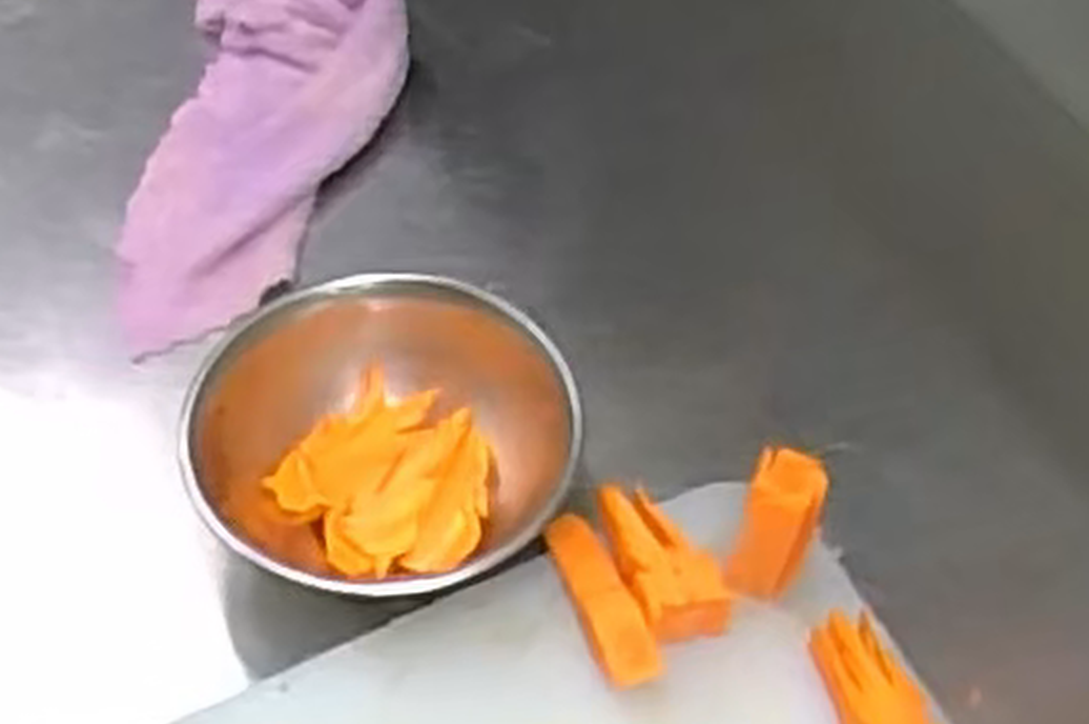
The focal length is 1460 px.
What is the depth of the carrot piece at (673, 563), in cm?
57.3
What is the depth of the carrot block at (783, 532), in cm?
56.7
